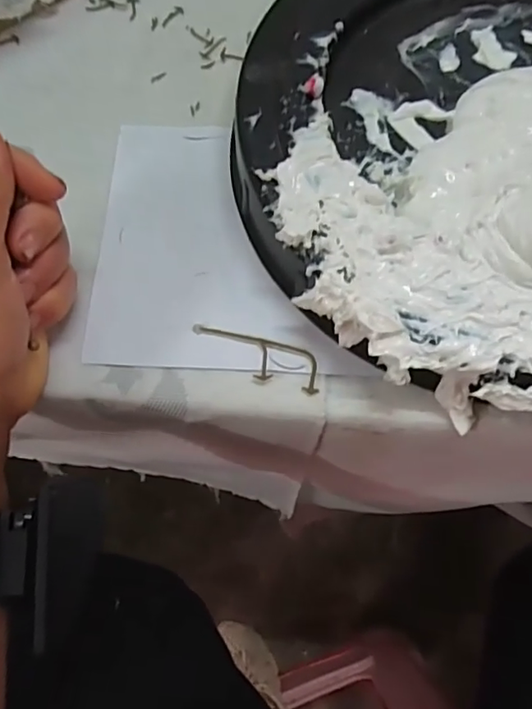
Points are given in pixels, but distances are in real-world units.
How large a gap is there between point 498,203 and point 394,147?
6.5cm

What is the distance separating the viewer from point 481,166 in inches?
9.88

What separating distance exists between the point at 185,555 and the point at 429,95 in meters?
0.816

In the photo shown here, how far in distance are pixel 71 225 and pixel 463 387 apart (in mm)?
212

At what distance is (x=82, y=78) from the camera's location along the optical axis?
32.5 cm

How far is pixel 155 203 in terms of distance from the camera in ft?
0.962

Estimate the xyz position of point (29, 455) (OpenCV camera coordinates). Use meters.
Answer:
(-0.237, 0.102, 0.542)

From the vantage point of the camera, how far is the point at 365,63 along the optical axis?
293 millimetres

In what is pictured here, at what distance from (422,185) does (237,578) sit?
0.785m

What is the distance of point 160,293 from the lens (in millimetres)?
274

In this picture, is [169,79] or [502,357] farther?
[169,79]

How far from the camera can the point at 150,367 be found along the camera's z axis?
0.852 ft

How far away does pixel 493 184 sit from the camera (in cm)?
24.3

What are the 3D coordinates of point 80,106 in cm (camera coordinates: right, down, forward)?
(-10.9, -14.7, 31.8)

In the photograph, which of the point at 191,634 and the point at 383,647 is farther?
the point at 383,647

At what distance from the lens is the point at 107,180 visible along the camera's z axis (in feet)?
0.983

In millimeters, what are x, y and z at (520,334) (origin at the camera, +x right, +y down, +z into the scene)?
(105, -8, 222)

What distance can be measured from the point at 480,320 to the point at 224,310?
0.120 m

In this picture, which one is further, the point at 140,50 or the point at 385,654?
the point at 385,654

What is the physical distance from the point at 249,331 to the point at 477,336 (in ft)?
0.344

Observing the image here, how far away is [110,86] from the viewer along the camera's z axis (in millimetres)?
324

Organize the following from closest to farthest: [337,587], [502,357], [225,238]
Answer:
[502,357] → [225,238] → [337,587]

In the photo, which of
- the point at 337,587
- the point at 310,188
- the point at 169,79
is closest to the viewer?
the point at 310,188
